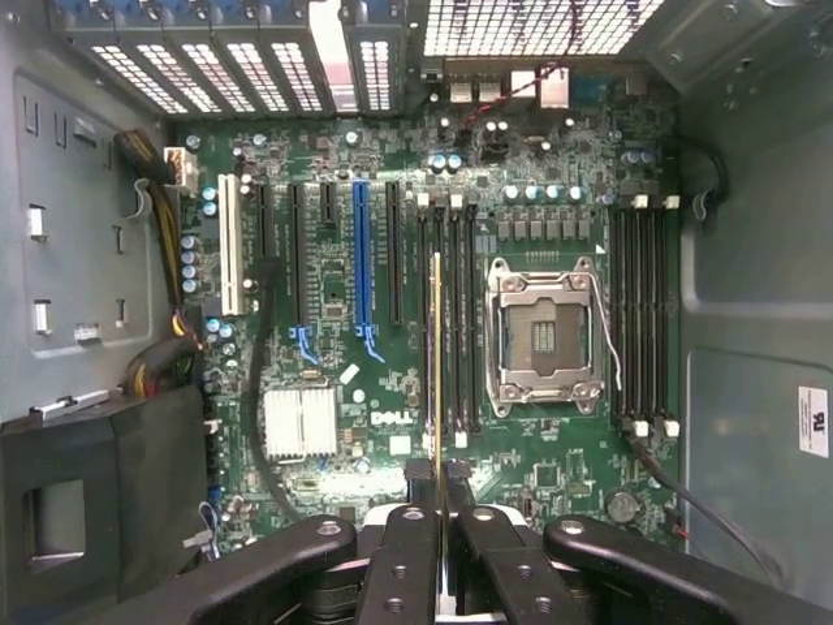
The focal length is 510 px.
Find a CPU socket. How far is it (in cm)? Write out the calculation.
Location: (544, 341)
Edge pixels: (543, 273), (545, 402)
Apparent size = √((545 - 543)² + (402 - 273)²) = 129 px
Actual size ≈ 8.3 cm
Distance = focal length · actual size / apparent size = 510 · 8.3 / 129 = 32.8 cm
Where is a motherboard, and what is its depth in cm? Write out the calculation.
Location: (475, 309)
Edge pixels: (205, 323), (677, 306)
Apparent size = √((677 - 205)² + (323 - 306)²) = 472 px
Actual size ≈ 30.4 cm
Distance = focal length · actual size / apparent size = 510 · 30.4 / 472 = 32.8 cm
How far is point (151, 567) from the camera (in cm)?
23.8
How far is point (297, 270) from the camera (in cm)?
32.5
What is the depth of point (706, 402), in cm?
31.3
